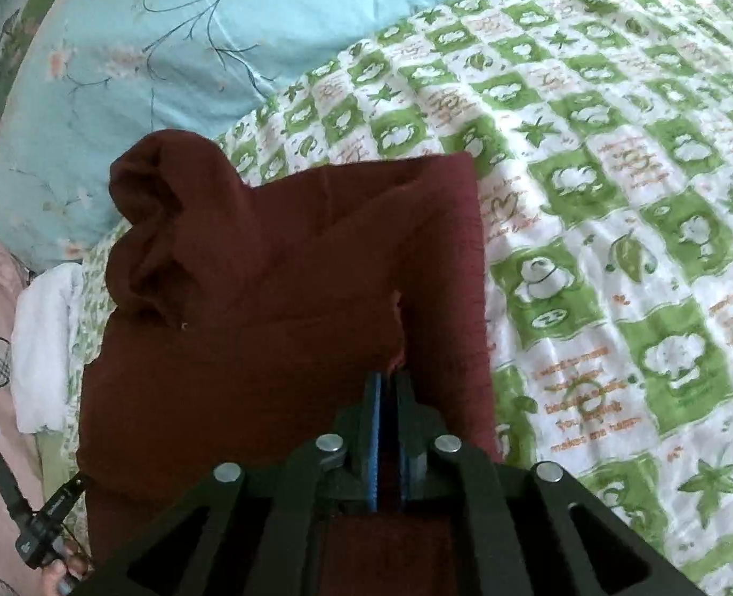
camera range to the spot at pixel 319,255 (millimetres): 176
3D distance between the spot at pixel 394,201 and the spot at pixel 556,71 (millimetres): 163
distance from camera to the spot at pixel 582,429 (millimetres): 88
the spot at pixel 556,71 observed depth (millimetres): 163
